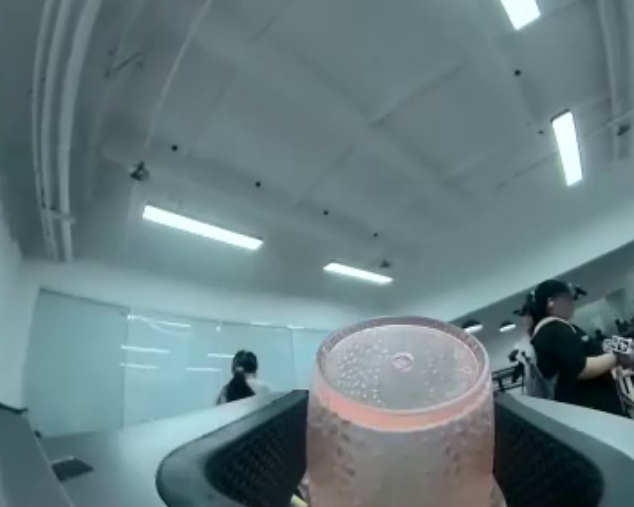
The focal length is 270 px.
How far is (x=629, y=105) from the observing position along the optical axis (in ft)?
5.330

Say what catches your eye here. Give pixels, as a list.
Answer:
- pink pebbled cup (394,455)

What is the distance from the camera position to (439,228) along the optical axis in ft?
14.873

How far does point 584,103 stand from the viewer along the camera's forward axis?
203.7 centimetres

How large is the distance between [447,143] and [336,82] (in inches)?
60.89

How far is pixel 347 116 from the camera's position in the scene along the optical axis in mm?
2771

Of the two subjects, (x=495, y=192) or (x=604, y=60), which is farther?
(x=495, y=192)

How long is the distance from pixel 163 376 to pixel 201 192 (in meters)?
2.183

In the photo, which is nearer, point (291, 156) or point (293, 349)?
point (291, 156)

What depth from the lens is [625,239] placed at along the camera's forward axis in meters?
2.300

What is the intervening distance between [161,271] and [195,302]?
22.88 inches

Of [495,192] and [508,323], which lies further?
[508,323]

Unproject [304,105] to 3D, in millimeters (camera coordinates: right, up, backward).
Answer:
(-189, 1496, -2675)

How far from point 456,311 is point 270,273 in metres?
3.244

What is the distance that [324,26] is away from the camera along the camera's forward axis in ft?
6.533

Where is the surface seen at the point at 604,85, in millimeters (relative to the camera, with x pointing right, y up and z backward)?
(3162, 2104, -1750)

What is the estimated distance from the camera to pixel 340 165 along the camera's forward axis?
3.363 m

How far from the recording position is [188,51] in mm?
2153
